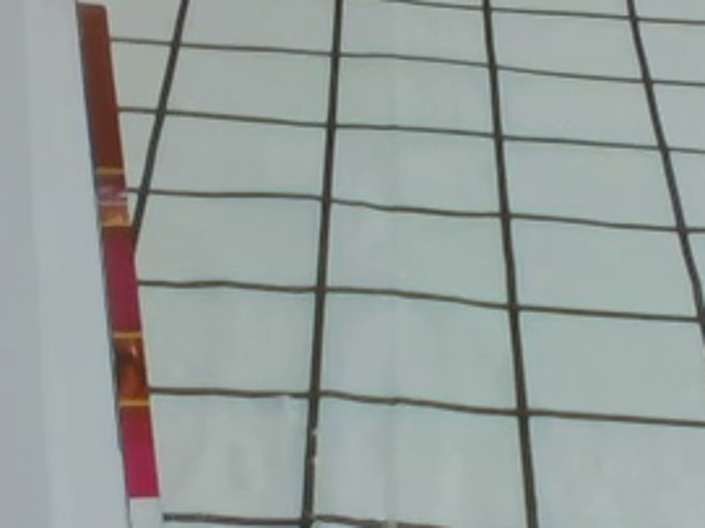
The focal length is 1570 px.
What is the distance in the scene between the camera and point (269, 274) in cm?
39.3

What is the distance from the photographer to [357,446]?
346mm

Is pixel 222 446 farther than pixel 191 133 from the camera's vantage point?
No

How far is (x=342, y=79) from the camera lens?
0.469m

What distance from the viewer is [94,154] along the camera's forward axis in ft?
1.383

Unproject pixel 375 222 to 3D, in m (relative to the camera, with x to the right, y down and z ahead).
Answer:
(0.006, -0.011, 0.414)

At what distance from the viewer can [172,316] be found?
0.377 m

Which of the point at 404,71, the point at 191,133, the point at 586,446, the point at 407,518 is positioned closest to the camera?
the point at 407,518

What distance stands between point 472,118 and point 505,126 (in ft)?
0.033

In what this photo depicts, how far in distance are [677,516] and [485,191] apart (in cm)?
12.4

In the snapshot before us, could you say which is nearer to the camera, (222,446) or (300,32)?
(222,446)

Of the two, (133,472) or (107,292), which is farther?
(107,292)

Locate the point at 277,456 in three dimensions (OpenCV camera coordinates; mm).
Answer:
(-16, 42, 341)

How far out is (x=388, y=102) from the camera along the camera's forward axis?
461 mm

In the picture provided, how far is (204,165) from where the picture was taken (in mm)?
428

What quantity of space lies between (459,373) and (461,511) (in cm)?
4.5

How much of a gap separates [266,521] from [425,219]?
118 millimetres

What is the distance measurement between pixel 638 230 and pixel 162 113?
13.6 cm

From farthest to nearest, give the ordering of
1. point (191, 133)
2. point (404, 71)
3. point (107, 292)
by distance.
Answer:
1. point (404, 71)
2. point (191, 133)
3. point (107, 292)

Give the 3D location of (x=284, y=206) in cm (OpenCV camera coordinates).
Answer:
(-1.8, -1.5, 41.6)

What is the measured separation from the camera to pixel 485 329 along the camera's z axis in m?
0.382

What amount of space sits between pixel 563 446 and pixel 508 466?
0.049 ft

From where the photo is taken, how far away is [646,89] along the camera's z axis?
47.8cm
